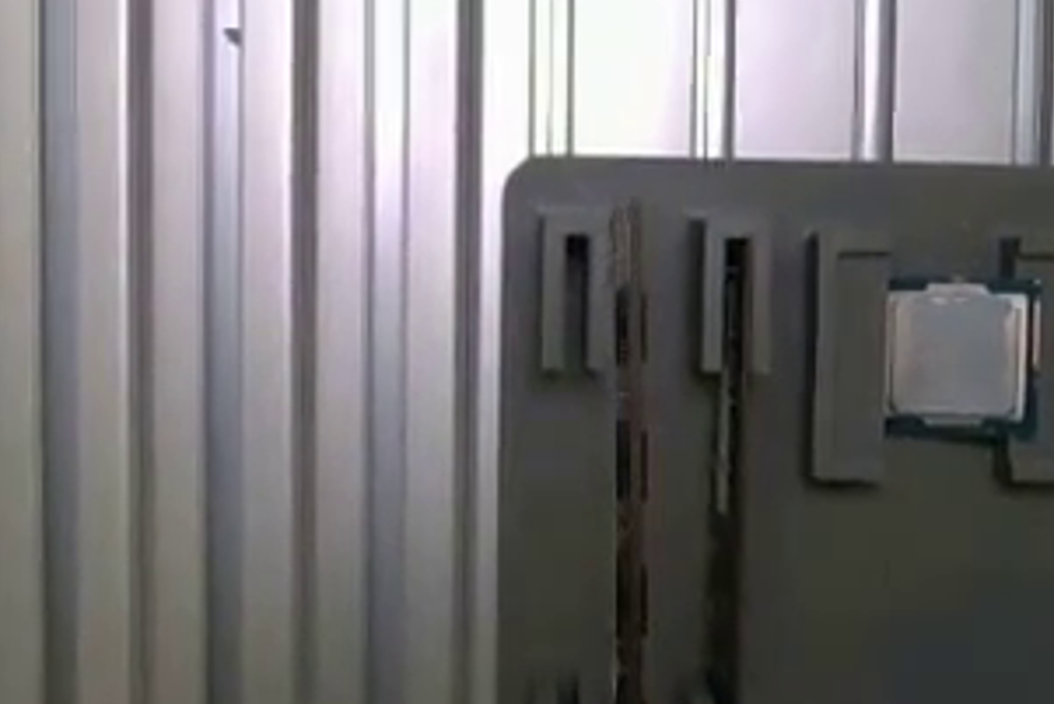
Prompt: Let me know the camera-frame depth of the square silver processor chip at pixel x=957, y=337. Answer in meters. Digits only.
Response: 0.321

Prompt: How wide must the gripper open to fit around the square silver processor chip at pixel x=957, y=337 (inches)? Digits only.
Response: 1.3

